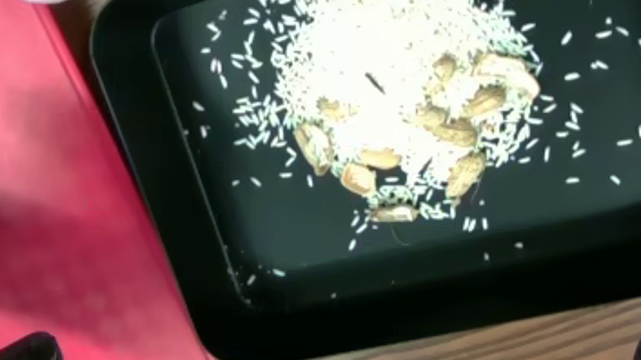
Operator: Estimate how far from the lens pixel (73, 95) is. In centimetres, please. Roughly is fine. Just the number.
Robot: 31
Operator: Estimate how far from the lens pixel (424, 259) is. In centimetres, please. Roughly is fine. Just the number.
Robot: 30
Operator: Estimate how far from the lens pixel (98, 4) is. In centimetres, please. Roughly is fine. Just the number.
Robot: 29
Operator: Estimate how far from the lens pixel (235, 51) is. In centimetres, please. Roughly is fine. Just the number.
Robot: 28
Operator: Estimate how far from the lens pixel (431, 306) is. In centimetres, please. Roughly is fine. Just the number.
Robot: 30
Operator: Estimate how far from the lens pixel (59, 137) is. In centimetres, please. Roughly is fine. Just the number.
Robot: 31
